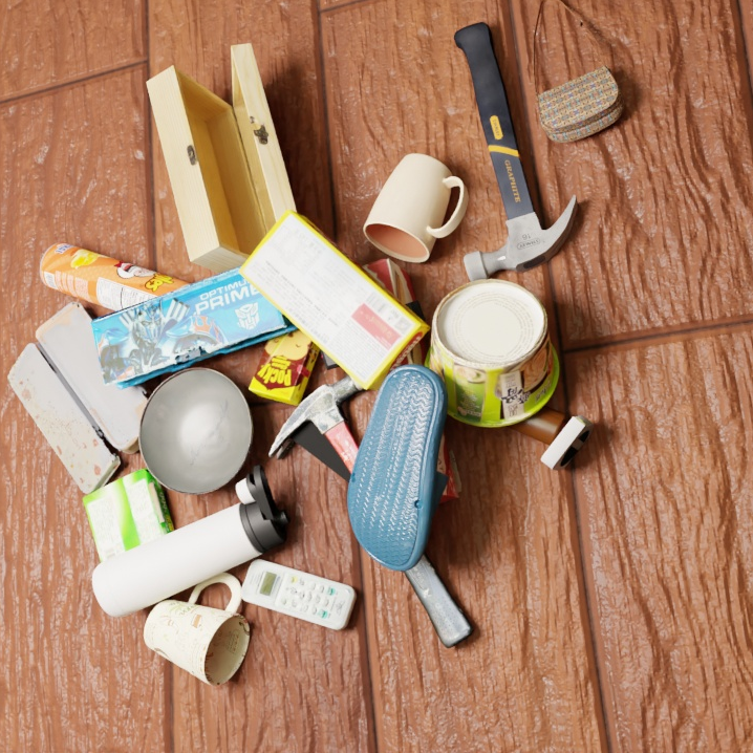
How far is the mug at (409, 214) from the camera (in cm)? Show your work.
Edge pixels: (444, 163), (384, 253)
True size across the line of sight ≈ 12.3 cm
Apparent size = √((444 − 384)² + (253 − 163)²) = 108 px
Focal length ≈ 960 px
Depth = focal length × true size ÷ apparent size = 960 × 12.3 ÷ 108 = 109.3 cm
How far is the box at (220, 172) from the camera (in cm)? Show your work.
Edge pixels: (171, 65), (225, 270)
True size across the line of sight ≈ 25.7 cm
Apparent size = √((225 − 171)² + (270 − 65)²) = 212 px
Depth = focal length × true size ÷ apparent size = 960 × 25.7 ÷ 212 = 116.4 cm
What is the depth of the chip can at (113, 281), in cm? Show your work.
Edge pixels: (47, 248), (176, 289)
True size across the line of sight ≈ 17.2 cm
Apparent size = √((176 − 47)² + (289 − 248)²) = 135 px
Depth = focal length × true size ÷ apparent size = 960 × 17.2 ÷ 135 = 122.3 cm
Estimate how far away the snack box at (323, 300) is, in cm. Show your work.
Edge pixels: (263, 238), (397, 359)
True size across the line of sight ≈ 19.4 cm
Apparent size = √((397 − 263)² + (359 − 238)²) = 181 px
Depth = focal length × true size ÷ apparent size = 960 × 19.4 ÷ 181 = 102.9 cm
